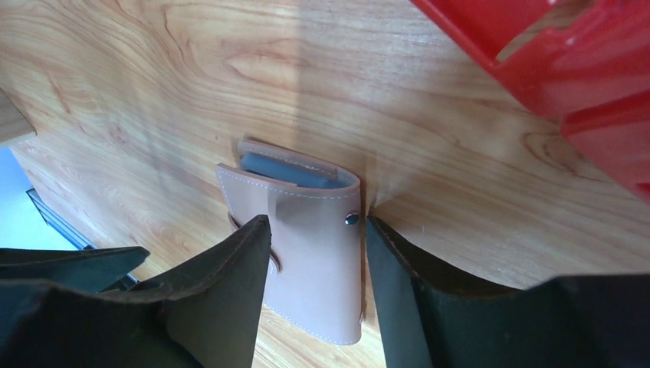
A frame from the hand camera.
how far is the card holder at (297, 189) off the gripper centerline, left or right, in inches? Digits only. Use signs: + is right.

-0.2

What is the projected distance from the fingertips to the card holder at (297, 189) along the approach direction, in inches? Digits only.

0.3

